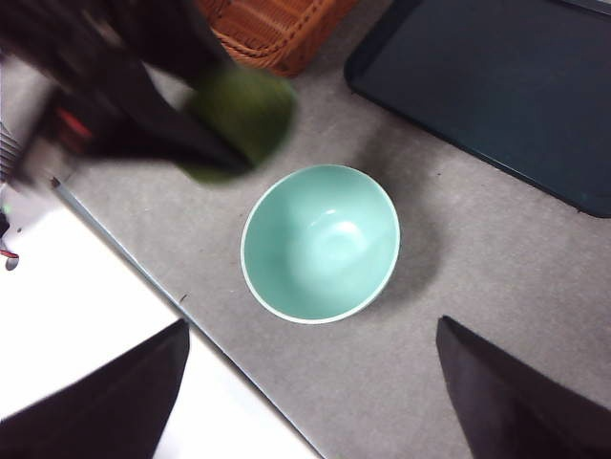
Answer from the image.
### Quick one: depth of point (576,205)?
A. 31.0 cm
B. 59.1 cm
A. 31.0 cm

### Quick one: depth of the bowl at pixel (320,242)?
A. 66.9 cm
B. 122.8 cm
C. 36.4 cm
C. 36.4 cm

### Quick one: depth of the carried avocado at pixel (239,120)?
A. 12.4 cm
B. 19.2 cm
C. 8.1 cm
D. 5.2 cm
B. 19.2 cm

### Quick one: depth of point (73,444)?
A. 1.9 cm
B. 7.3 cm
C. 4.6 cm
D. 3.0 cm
B. 7.3 cm

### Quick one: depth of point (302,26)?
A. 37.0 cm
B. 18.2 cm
A. 37.0 cm

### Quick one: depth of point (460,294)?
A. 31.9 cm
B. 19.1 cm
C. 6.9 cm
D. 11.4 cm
A. 31.9 cm

